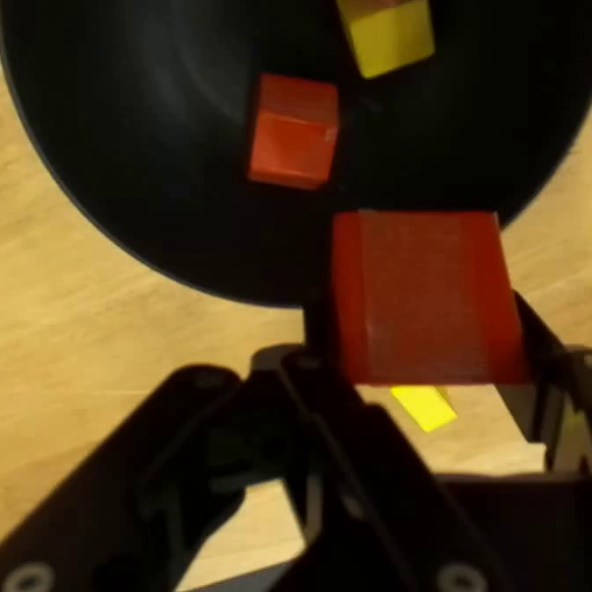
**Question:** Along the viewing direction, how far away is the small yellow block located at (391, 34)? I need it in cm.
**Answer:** 22.0 cm

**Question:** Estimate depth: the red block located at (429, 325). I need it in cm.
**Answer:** 14.0 cm

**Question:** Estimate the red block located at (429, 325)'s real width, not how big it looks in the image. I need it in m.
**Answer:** 0.040 m

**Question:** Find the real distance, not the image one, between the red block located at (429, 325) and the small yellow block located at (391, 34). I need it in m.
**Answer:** 0.123 m

